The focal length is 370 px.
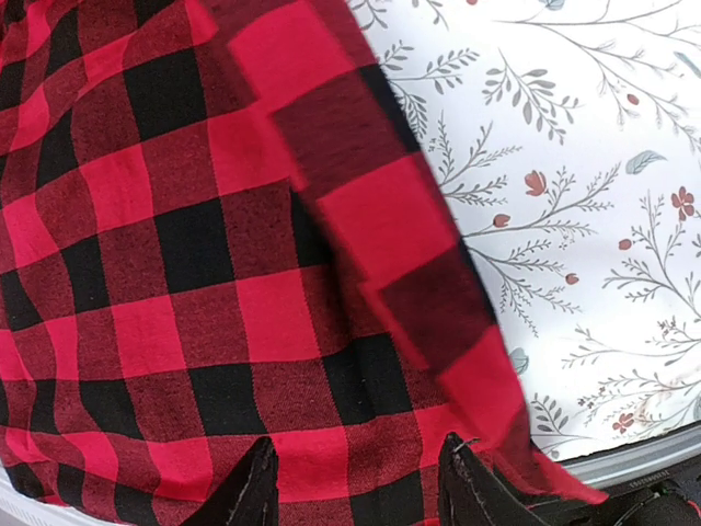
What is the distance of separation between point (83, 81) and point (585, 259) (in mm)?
288

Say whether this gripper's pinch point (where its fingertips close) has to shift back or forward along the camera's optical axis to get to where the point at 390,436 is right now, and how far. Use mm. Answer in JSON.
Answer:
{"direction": "forward", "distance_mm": 73}

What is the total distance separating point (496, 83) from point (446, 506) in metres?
0.170

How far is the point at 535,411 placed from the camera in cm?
16.8

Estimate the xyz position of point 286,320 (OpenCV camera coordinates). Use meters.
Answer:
(-0.031, 0.027, 0.169)

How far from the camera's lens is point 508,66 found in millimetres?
151

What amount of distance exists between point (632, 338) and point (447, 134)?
5.73 inches

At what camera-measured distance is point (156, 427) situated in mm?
172

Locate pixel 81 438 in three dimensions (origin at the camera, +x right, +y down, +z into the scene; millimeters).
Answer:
(-180, 118, 183)

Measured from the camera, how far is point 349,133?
0.149 meters

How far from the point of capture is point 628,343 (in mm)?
159

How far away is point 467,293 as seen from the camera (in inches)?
6.16

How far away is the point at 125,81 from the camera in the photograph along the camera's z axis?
15.6 centimetres

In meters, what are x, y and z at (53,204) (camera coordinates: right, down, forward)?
(-0.173, -0.033, 0.166)

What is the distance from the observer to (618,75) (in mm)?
145

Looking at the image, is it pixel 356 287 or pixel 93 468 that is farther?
pixel 93 468

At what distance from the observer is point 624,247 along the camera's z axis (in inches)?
6.09

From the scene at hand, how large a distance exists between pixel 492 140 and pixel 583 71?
67mm

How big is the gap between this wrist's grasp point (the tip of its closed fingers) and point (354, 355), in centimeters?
7.4

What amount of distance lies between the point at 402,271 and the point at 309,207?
4.9 centimetres

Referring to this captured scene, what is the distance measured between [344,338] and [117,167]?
14.7 cm

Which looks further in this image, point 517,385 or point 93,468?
point 93,468

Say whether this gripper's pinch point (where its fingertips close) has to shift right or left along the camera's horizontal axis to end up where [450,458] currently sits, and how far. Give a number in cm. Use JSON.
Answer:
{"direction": "right", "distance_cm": 2.3}

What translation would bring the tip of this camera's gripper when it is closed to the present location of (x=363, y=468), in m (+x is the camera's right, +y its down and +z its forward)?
(0.004, 0.050, 0.072)
